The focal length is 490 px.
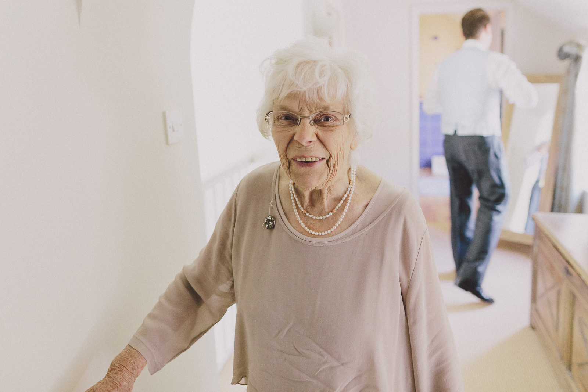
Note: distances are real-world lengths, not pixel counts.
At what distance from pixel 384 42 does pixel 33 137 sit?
4466 mm

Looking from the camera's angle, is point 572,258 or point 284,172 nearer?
point 284,172

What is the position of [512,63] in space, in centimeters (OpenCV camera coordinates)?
(140, -85, 313)

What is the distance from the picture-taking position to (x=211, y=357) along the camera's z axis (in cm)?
191

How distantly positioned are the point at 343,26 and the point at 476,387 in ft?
12.3

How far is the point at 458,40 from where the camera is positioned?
6.98 metres

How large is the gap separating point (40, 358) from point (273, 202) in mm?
665

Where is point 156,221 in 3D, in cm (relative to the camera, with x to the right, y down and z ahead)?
(-44, 8, 155)

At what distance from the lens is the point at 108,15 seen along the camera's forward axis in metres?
1.26

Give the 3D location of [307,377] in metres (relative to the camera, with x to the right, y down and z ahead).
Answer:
(0.03, 0.46, 1.23)

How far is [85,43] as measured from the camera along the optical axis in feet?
3.90

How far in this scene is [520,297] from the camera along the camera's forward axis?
3338 millimetres

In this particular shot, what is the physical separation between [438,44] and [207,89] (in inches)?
214

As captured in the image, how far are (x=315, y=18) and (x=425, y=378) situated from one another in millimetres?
2837

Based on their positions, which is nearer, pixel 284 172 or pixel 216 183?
pixel 284 172

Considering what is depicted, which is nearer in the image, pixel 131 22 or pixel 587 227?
pixel 131 22

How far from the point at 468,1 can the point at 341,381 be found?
4433 mm

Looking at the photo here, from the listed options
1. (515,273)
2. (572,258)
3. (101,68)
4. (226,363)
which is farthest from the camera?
(515,273)

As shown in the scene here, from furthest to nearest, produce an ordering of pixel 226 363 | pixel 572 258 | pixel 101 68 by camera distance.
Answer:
1. pixel 226 363
2. pixel 572 258
3. pixel 101 68

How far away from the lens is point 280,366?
126 cm

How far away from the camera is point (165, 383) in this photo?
161 cm

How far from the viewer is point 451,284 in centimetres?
360

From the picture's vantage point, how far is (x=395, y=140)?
5.19 metres
